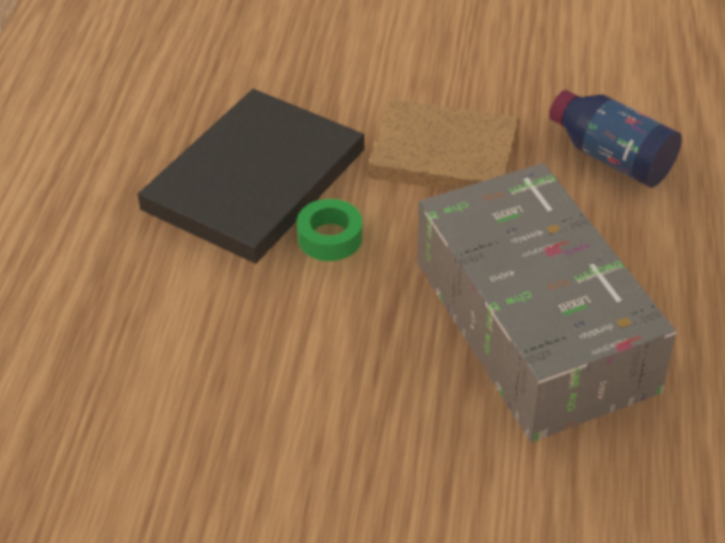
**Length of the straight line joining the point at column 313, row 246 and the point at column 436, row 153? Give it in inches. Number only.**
5.8

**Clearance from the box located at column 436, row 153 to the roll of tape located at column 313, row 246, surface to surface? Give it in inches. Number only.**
2.0

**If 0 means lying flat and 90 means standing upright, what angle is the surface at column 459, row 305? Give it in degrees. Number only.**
90

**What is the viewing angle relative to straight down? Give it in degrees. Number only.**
43

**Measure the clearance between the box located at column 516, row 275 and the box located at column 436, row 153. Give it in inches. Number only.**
1.6

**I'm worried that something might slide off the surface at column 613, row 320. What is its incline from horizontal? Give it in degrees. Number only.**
0

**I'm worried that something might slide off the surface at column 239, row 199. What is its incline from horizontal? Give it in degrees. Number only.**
0

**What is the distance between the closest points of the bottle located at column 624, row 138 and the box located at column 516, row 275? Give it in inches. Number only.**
3.3

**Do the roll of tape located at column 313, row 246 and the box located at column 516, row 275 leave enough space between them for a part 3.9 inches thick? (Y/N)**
N

